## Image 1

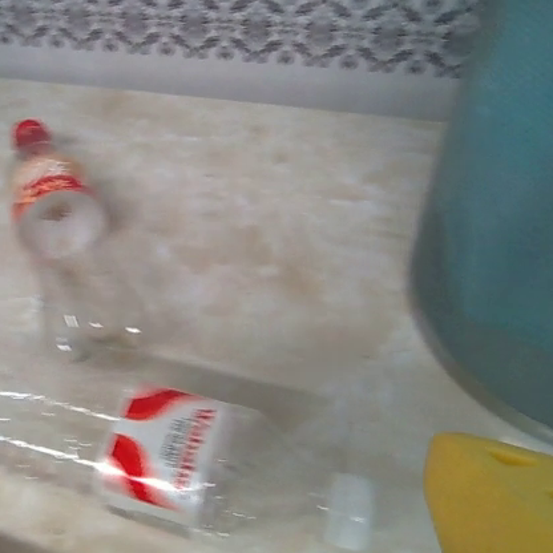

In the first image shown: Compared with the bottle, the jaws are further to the right in the image.
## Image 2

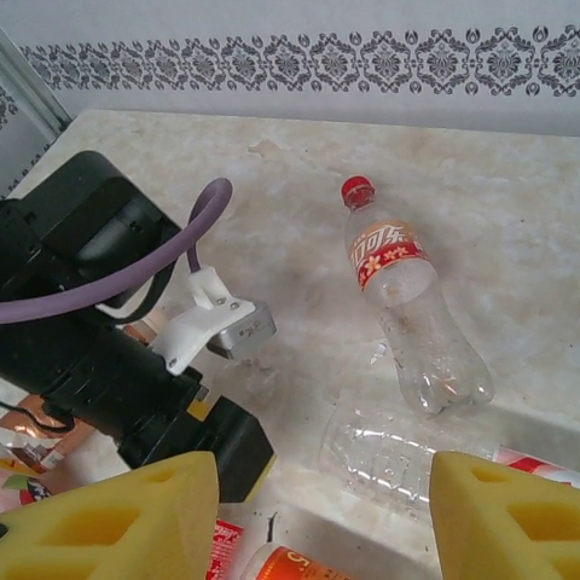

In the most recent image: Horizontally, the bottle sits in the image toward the right.
